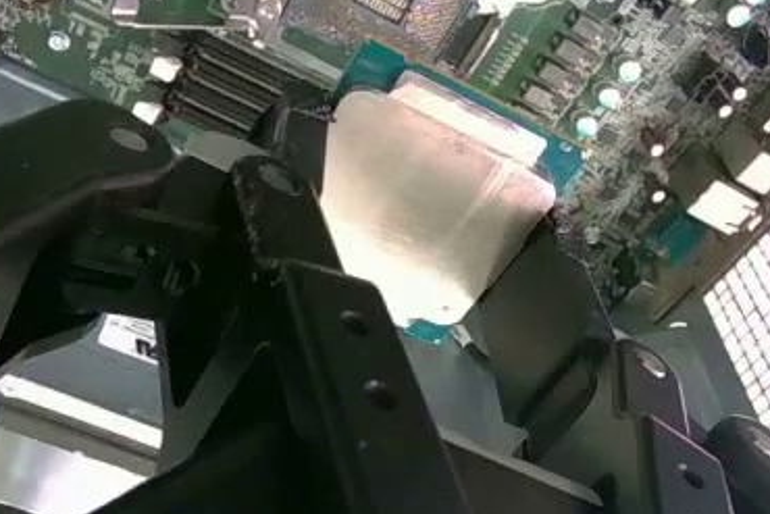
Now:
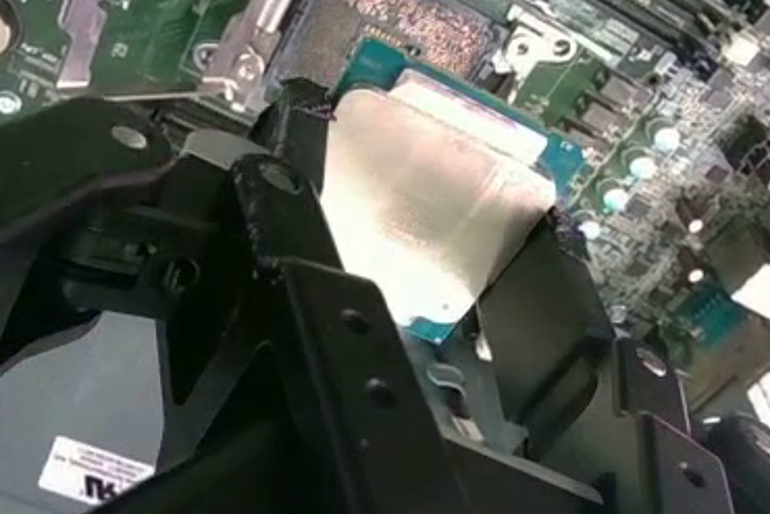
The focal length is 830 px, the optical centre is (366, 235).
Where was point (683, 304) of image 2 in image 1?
[649, 227]
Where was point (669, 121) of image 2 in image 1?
[632, 56]
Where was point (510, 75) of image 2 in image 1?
[494, 15]
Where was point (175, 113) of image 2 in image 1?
[204, 48]
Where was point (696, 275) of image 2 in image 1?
[658, 196]
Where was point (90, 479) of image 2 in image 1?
[139, 341]
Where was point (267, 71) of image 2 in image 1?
[284, 12]
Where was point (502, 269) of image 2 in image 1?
on the gripper
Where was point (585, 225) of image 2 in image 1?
hidden
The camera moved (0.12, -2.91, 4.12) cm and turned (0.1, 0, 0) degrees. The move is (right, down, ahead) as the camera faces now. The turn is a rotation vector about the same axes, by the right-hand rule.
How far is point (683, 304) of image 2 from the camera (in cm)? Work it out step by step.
In image 1: (649, 227)
Lens distortion: small
With the camera's turn undone = (649, 227) rotated by (-0.1, 0, 0) degrees = (649, 228)
Shift in y = 228 − 304 = -76 px
Pixels from centre = 228 − 235 = -7 px
Depth = (focal length × move down − pixels from centre × move ahead) ÷ shift = (830 × (-2.91) − (-7) × 4.12) ÷ (-76) = (-2415.3 − (-28.84)) ÷ (-76) = -2386.46 ÷ (-76) = 31.4 cm
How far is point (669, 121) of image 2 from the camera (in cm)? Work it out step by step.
In image 1: (632, 56)
Lens distortion: small
With the camera's turn undone = (632, 56) rotated by (-0.1, 0, 0) degrees = (632, 58)
Shift in y = 58 − 121 = -63 px
Pixels from centre = 58 − 235 = -177 px
Depth = (focal length × move down − pixels from centre × move ahead) ÷ shift = (830 × (-2.91) − (-177) × 4.12) ÷ (-63) = (-2415.3 − (-729.24)) ÷ (-63) = -1686.06 ÷ (-63) = 26.8 cm
